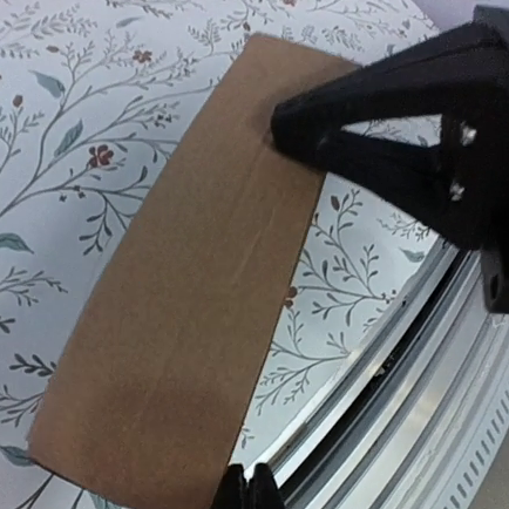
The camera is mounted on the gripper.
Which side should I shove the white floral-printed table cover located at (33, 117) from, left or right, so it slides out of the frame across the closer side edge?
Right
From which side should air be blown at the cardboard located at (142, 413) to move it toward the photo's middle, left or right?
Left
